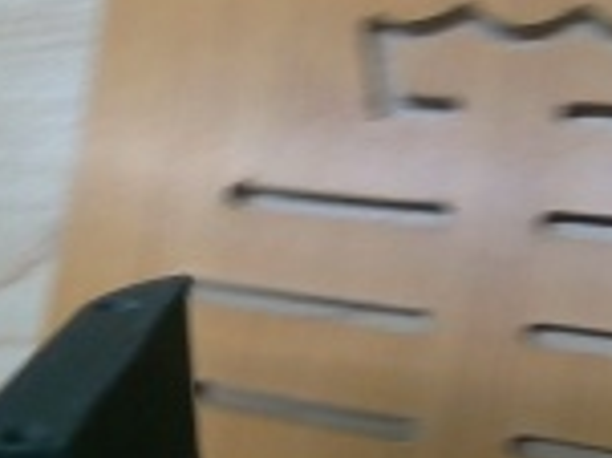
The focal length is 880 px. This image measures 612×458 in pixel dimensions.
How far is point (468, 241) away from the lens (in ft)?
0.41

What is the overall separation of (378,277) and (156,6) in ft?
0.20

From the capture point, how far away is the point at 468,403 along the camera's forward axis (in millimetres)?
120

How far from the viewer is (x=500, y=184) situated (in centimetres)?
12.3

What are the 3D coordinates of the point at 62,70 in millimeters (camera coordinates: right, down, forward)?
(-41, -27, 158)

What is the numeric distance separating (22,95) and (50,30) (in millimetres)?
12

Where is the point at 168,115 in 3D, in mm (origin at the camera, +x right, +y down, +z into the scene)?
(-22, -18, 148)

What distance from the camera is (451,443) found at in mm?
120

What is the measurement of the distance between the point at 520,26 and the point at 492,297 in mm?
39

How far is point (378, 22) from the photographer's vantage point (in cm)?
13.5

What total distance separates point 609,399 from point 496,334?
18 millimetres

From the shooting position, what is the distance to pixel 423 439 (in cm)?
12.2

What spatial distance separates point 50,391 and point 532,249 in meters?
0.07

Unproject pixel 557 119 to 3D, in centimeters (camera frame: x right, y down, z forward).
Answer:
(3.5, -1.5, 12.1)

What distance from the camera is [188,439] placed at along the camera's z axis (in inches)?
3.81

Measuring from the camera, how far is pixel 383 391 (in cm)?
12.6

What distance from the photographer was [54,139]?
0.512ft

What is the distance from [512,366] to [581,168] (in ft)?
0.10
